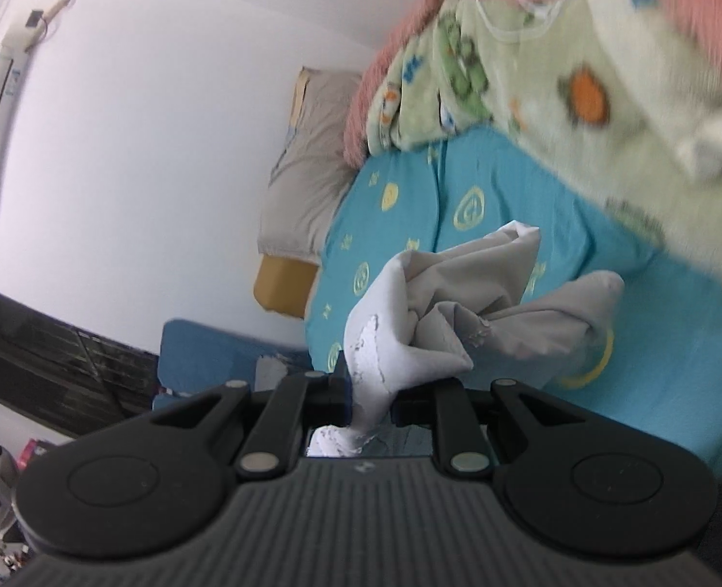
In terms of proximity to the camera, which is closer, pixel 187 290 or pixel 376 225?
pixel 376 225

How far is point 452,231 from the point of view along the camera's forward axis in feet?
1.85

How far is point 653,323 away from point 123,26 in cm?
175.2

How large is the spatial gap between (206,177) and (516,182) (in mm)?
1170

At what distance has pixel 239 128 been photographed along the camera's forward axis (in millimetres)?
1201

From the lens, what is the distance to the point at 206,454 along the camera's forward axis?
5.7cm

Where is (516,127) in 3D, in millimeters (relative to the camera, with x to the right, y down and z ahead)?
(188, -198, 372)

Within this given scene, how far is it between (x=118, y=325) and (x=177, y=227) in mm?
556

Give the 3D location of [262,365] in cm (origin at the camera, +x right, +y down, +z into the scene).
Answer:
(-41.1, 30.4, 146.0)

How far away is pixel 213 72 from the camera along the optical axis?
3.584ft

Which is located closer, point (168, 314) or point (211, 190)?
point (211, 190)

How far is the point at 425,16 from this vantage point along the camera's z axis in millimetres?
503

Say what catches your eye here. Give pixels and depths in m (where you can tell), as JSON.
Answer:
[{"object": "grey garment", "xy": [463, 306]}, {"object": "beige pillow", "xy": [306, 166], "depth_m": 1.115}]

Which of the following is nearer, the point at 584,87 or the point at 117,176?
the point at 584,87

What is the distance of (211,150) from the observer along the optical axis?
1.21m

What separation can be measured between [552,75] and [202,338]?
1.53 meters

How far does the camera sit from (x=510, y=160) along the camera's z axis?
454 mm

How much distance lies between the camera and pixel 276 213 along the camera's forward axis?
1.18 meters
